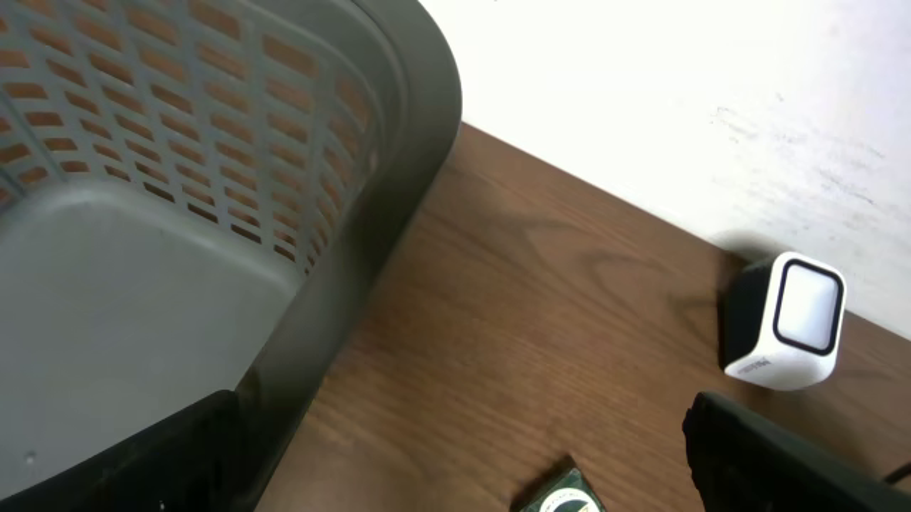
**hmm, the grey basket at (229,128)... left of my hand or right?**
left

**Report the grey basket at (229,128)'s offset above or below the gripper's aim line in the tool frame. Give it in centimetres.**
up by 2.3 cm

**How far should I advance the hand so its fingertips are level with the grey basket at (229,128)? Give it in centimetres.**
19.7 cm

